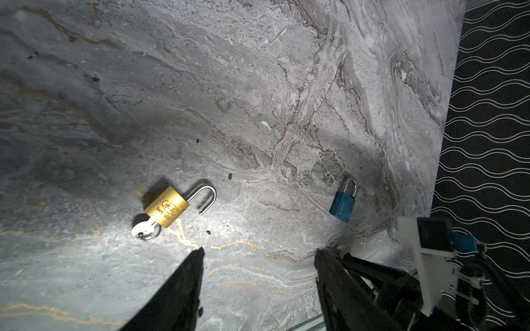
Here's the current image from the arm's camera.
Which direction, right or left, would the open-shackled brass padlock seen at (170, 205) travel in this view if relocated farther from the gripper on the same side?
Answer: left
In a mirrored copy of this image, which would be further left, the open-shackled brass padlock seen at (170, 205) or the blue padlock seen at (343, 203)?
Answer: the blue padlock
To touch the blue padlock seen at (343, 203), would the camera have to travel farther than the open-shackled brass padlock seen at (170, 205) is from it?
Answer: yes
